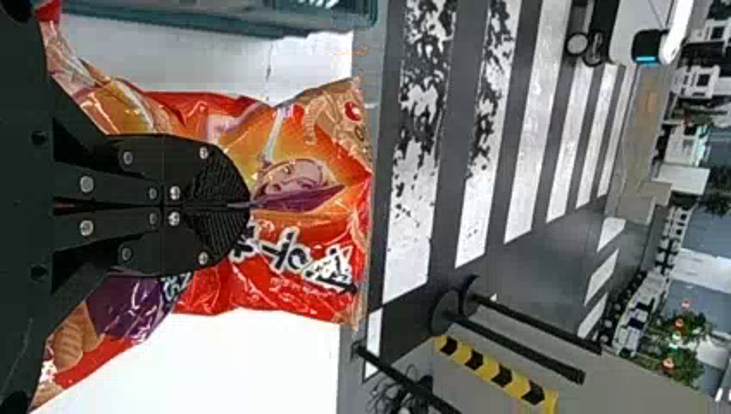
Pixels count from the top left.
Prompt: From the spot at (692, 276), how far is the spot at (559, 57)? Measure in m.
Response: Approximately 11.266 metres.

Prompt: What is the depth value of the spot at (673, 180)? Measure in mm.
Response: Approximately 8339 millimetres.

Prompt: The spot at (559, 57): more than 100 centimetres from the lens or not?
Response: Yes.

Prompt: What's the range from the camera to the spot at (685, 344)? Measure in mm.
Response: Approximately 7849 millimetres.

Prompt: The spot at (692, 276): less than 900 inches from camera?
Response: Yes.

